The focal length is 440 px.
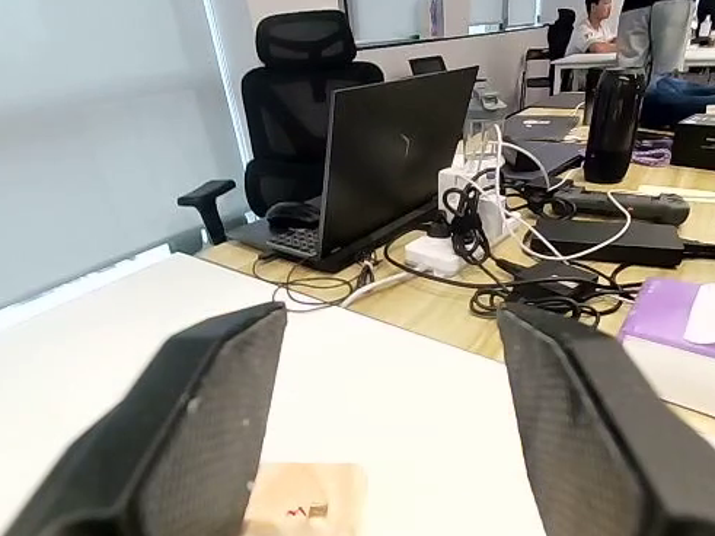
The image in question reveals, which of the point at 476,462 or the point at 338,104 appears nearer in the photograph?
the point at 476,462

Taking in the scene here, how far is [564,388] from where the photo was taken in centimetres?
6.6

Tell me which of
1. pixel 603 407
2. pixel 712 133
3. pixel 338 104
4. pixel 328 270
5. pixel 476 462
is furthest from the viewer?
pixel 712 133

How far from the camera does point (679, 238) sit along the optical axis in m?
0.57

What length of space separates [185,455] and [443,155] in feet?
2.53

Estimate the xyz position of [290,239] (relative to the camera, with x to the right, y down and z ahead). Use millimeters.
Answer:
(-107, -45, 727)

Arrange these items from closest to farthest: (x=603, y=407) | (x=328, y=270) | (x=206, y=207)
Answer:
(x=603, y=407) → (x=328, y=270) → (x=206, y=207)

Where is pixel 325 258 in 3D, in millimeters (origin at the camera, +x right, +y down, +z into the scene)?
(-46, -13, 647)

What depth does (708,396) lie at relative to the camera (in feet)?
1.13

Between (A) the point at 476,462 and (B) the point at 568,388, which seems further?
(A) the point at 476,462

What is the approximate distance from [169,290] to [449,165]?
519 mm

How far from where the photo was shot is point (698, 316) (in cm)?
36.2

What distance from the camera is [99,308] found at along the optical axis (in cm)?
62.6

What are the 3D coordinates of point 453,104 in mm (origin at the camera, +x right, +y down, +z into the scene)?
(157, -266, 720)

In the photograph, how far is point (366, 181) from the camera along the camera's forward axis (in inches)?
24.94

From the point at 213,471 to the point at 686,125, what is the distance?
114.2 cm

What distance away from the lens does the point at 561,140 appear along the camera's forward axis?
1149 millimetres

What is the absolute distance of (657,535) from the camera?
4.5cm

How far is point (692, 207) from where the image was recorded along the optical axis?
2.362ft

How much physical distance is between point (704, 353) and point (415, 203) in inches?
20.25

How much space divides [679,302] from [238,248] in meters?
0.63

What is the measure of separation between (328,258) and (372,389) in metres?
0.27

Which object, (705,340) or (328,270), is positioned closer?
(705,340)
